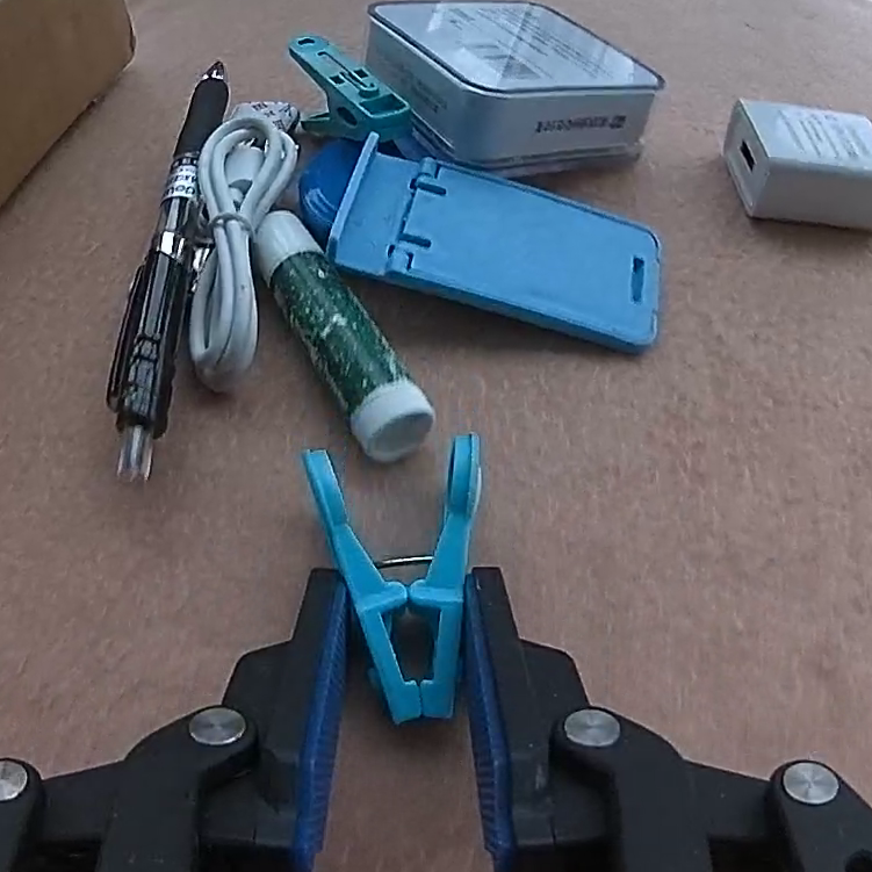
Question: Is the strip of image to the left of the white charger wider than the strip to its right?
A: no
B: yes
Answer: B

Question: Facing the lens head-on, would the white charger be off to your right or left?
A: left
B: right
Answer: A

